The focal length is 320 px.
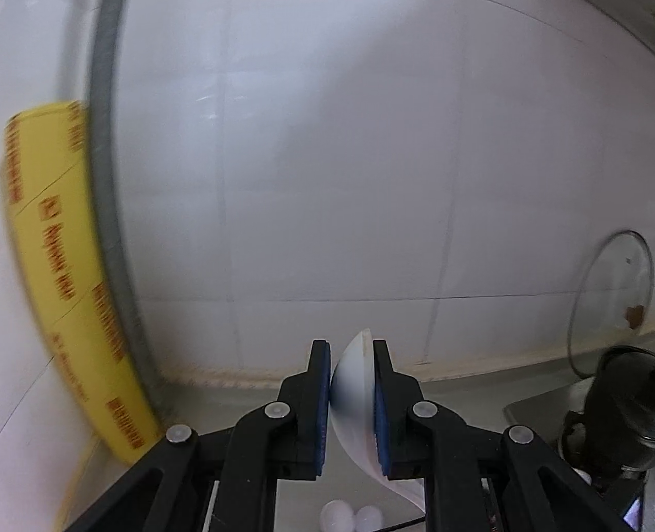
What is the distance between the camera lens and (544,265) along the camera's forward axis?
0.44 metres

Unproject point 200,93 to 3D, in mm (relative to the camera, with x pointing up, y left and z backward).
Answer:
(212, 159, -327)

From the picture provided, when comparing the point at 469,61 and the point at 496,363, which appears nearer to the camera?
the point at 469,61

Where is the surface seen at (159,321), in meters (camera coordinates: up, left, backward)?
(-0.087, 0.267, -0.449)

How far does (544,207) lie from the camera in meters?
0.40

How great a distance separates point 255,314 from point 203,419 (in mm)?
209

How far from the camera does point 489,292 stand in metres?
0.45

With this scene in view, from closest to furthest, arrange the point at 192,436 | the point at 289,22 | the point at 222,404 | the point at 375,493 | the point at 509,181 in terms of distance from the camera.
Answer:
the point at 192,436, the point at 289,22, the point at 375,493, the point at 509,181, the point at 222,404

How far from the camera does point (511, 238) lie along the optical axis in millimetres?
420

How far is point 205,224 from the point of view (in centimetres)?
39.4

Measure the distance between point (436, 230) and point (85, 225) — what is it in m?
0.42

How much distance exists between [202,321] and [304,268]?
7.12 inches

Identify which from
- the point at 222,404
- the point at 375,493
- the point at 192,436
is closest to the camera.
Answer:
the point at 192,436

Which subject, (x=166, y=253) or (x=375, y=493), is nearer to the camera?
(x=375, y=493)

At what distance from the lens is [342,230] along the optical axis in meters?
0.41

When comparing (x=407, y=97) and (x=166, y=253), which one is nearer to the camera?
(x=407, y=97)

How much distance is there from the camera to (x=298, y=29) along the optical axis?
0.30 metres

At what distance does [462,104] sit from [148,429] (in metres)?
0.60

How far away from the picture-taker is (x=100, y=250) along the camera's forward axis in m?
0.28

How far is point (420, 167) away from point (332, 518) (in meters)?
0.45

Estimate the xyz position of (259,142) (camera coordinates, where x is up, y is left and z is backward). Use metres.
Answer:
(0.148, 0.083, -0.357)

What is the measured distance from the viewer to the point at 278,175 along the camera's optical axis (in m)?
0.37

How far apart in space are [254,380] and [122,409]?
0.747 ft
